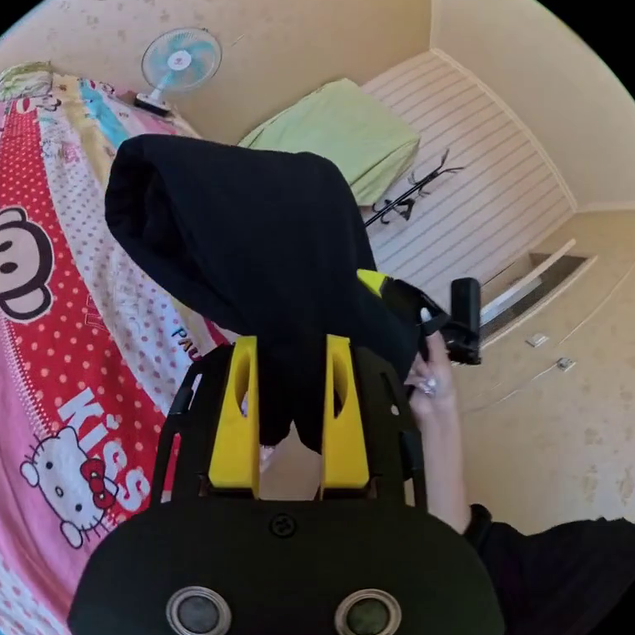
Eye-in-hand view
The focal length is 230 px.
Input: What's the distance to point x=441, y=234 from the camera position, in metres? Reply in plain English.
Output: The camera is separated from point x=441, y=234 by 2.017 metres.
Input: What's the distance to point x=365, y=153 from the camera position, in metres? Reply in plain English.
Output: The camera is separated from point x=365, y=153 by 1.710 metres.
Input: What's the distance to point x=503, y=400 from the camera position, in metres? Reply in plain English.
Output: The camera is separated from point x=503, y=400 by 0.932 metres.
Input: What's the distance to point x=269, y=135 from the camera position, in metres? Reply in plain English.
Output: The camera is separated from point x=269, y=135 by 1.721 metres.
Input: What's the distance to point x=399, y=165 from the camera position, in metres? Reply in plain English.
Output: The camera is separated from point x=399, y=165 by 1.789 metres.
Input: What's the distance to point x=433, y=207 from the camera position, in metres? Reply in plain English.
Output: The camera is separated from point x=433, y=207 by 1.946 metres.
